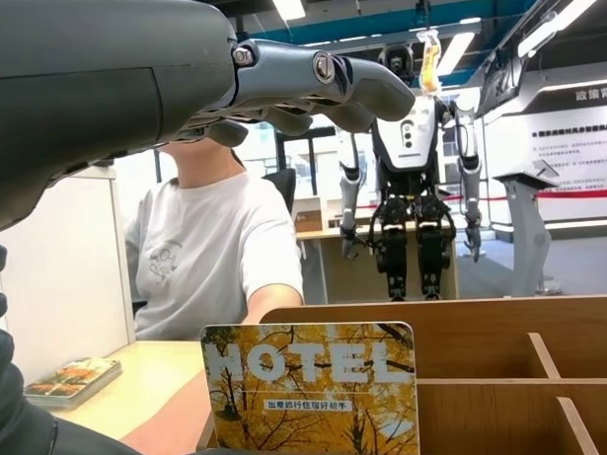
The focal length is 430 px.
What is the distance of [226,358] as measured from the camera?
11.4cm

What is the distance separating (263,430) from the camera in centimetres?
11.6

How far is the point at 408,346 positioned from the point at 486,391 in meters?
0.040

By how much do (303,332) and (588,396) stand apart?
83 millimetres

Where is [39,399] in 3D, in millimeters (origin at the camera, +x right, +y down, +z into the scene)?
(-286, 186, 450)

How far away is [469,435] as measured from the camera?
0.418 feet

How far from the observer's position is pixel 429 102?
2104 mm

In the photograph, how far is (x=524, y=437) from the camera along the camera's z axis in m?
0.124

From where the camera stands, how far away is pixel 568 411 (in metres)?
0.117

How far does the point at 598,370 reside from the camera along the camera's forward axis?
5.71 inches

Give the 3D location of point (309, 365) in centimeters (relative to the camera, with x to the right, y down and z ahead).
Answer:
(0.1, 3.5, 11.0)

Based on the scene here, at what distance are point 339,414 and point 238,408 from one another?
2.7 centimetres

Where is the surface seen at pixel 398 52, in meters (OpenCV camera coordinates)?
(0.501, -0.929, 2.257)

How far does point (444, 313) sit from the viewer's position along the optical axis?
154mm

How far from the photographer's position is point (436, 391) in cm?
12.8

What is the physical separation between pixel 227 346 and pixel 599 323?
12.3cm

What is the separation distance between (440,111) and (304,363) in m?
2.221
